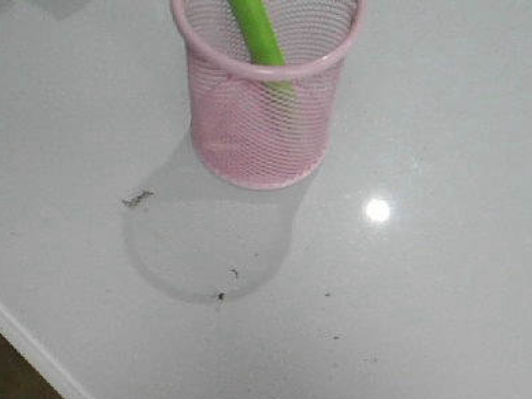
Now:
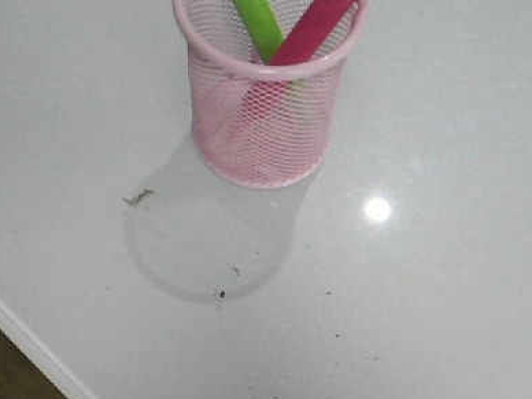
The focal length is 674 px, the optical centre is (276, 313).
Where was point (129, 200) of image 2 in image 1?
[128, 202]
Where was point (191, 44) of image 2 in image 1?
[189, 44]
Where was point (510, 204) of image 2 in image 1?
[510, 206]
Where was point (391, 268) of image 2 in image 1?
[390, 269]
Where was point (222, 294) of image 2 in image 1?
[221, 295]
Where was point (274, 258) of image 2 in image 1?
[273, 259]
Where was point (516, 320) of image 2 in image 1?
[516, 321]
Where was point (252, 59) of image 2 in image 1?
[251, 60]
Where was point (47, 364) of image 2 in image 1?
[44, 365]
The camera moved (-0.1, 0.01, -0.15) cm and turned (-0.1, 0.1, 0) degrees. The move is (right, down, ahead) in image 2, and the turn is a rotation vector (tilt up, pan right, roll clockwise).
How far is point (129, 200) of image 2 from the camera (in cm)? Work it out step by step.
Same point in image 1: (128, 202)
Lens distortion: small
Without the rotation = (128, 202) rotated by (0.1, -0.1, 0) degrees = (127, 201)
Shift in x = 127 - 129 = -2 px, too small to triangulate
Estimated depth ≈ 37.7 cm
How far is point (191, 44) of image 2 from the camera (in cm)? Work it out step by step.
Same point in image 1: (189, 44)
Lens distortion: small
Without the rotation = (189, 44) rotated by (0.1, -0.1, 0) degrees = (188, 43)
Shift in x = 188 - 191 = -3 px, too small to triangulate
Estimated depth ≈ 29.9 cm
